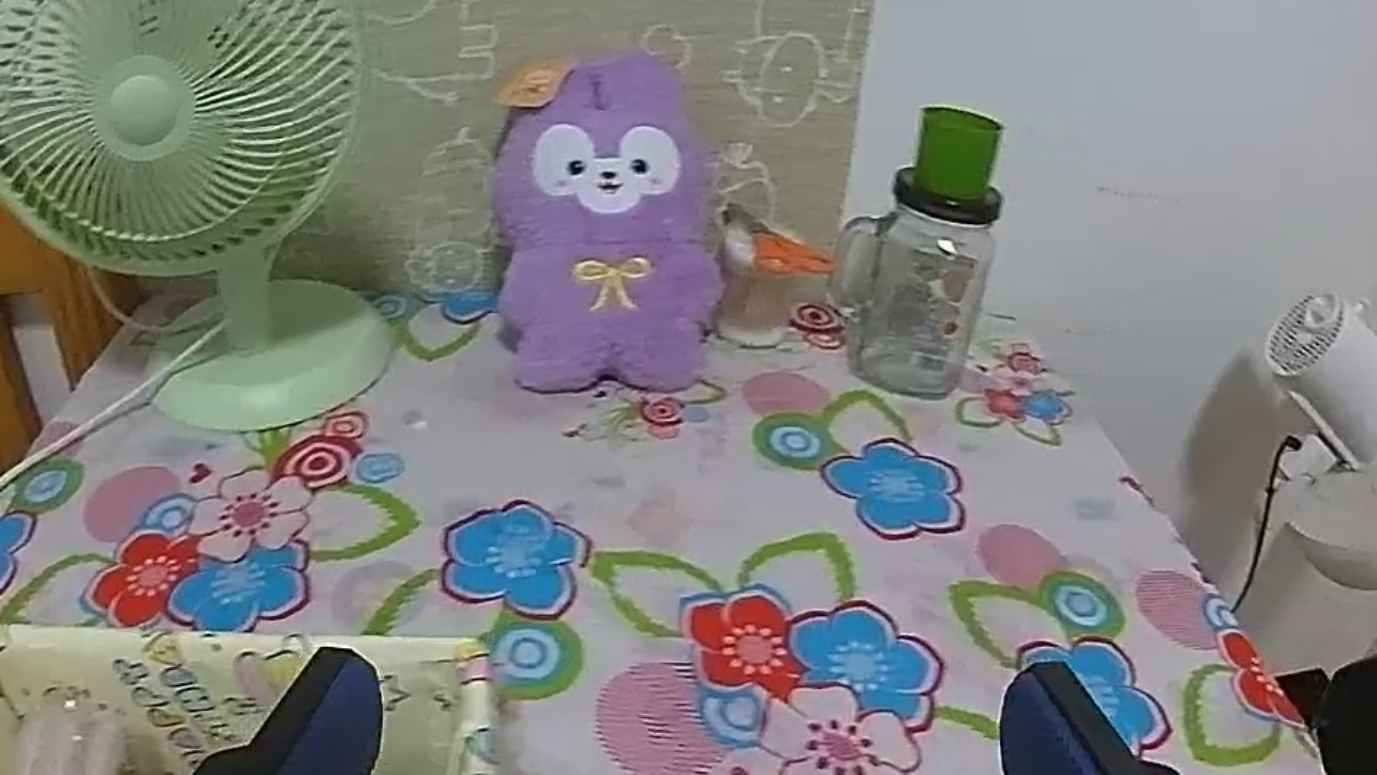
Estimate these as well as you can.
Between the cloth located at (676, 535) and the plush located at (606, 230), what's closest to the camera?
the cloth
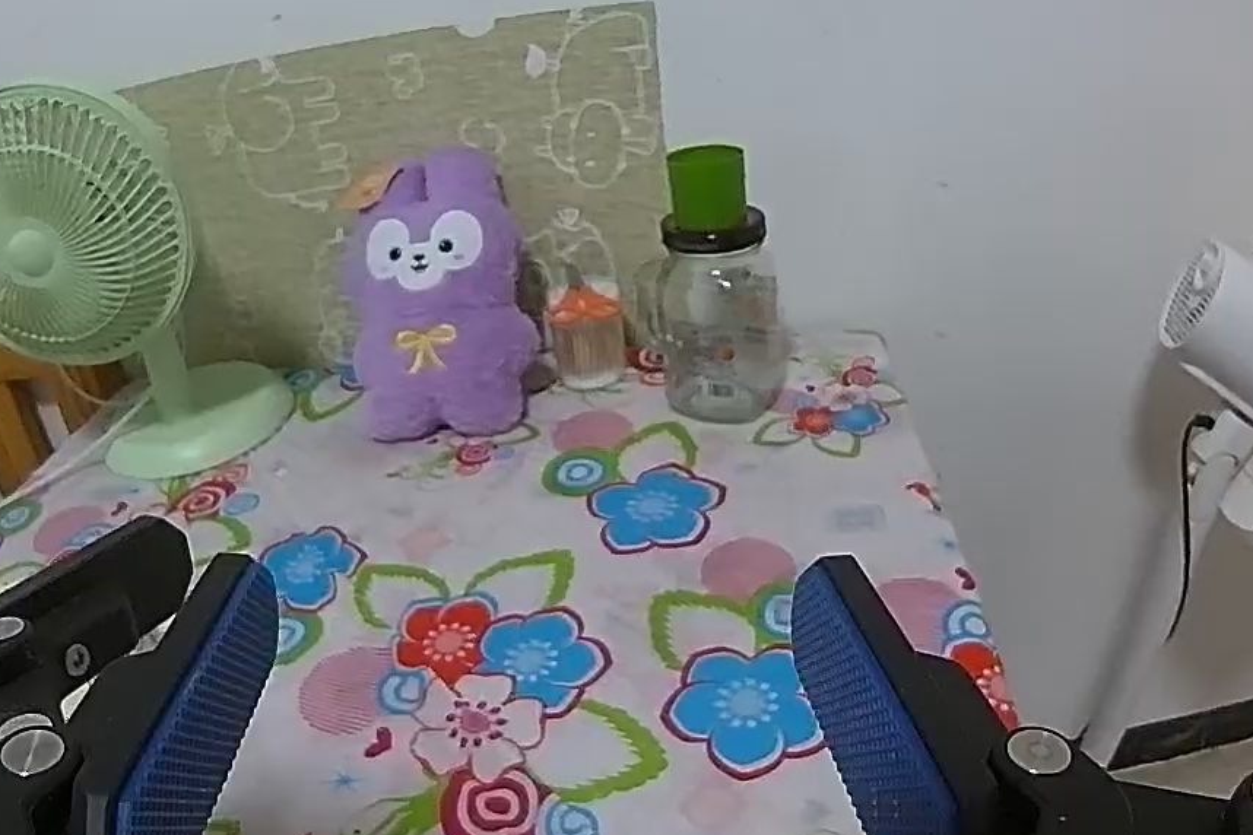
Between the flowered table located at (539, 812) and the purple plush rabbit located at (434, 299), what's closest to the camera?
the flowered table
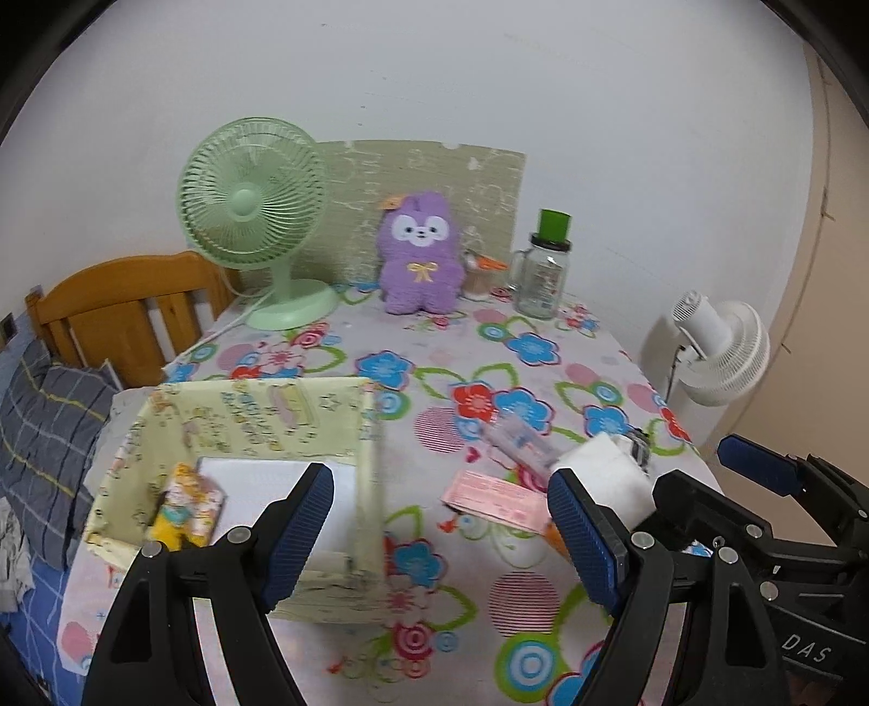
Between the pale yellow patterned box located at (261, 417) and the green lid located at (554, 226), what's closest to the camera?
the pale yellow patterned box
